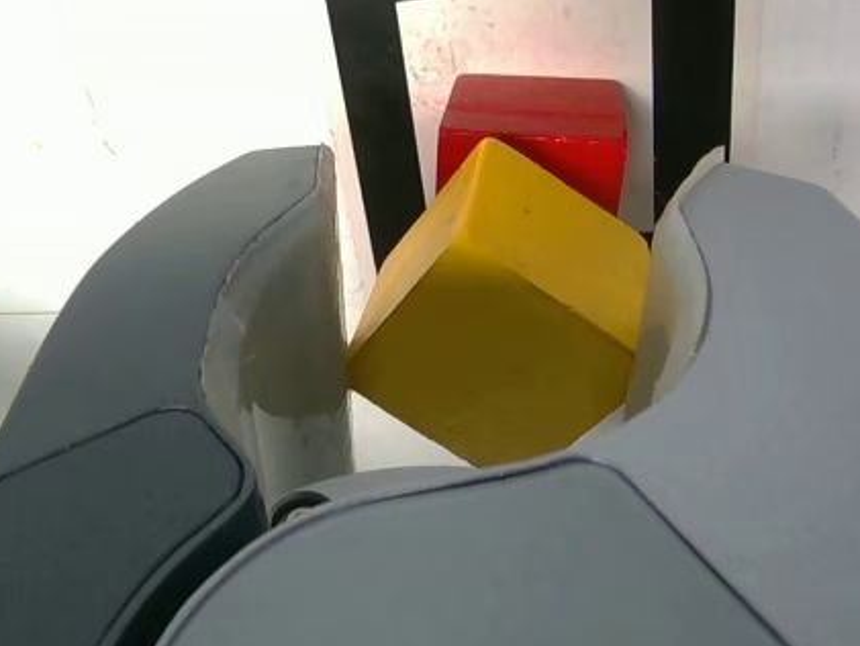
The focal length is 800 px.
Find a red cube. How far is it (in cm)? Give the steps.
Position in the image: (566, 123)
Opposite edges: (442, 123), (626, 149)
Size in pixels = √((626 − 442)² + (149 − 123)²) = 186 px
True size ≈ 3.9 cm
Depth = focal length × true size / size in pixels = 800 × 3.9 / 186 = 16.8 cm
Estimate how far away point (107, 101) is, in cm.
23.8
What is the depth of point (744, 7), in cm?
18.5
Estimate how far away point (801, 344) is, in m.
0.07
